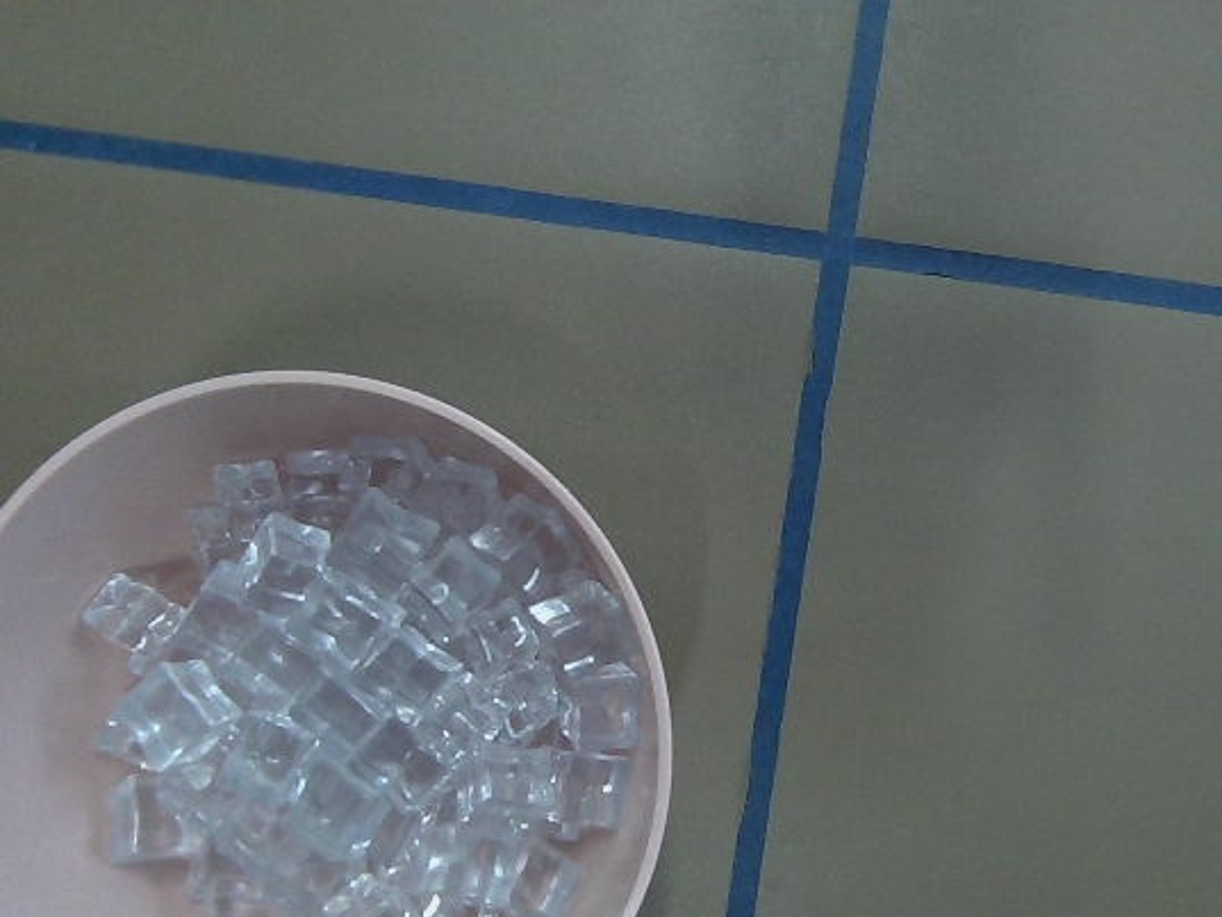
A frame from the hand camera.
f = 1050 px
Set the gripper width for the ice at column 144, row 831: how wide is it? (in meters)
0.022 meters
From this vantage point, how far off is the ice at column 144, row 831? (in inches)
12.9 inches
